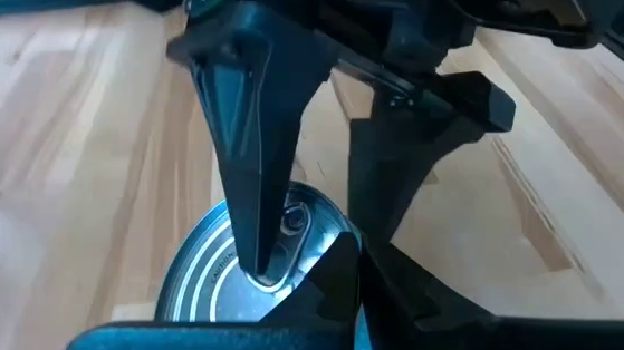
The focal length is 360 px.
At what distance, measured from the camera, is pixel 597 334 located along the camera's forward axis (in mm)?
34

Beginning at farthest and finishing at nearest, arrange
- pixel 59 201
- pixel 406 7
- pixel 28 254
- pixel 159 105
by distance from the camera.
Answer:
pixel 159 105 > pixel 59 201 > pixel 28 254 > pixel 406 7

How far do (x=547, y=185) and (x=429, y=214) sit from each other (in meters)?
0.074

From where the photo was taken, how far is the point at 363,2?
116 mm

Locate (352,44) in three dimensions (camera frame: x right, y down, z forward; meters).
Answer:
(0.014, -0.044, 0.122)

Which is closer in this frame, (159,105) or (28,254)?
(28,254)

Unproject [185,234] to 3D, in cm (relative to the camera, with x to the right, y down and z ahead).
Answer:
(-6.8, 3.2, 19.7)

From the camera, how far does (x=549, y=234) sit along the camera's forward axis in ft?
0.594

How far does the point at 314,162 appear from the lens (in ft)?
0.745

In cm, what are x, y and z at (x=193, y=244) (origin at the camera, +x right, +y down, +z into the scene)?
(-4.7, 2.8, 14.5)

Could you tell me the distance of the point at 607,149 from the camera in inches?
8.54

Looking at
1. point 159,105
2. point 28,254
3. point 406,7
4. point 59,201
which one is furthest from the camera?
point 159,105

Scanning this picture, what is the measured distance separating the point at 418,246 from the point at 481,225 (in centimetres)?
3.8

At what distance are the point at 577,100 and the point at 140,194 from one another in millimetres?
301

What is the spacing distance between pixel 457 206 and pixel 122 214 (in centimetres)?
18.9

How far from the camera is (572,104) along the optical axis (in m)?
0.248

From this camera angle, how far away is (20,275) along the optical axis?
187mm

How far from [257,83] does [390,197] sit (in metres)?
0.078

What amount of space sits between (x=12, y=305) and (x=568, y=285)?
26.6 cm

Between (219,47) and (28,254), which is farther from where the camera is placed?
(28,254)

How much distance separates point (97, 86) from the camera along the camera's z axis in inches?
11.72

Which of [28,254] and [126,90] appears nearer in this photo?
[28,254]

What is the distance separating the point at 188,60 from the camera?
118mm
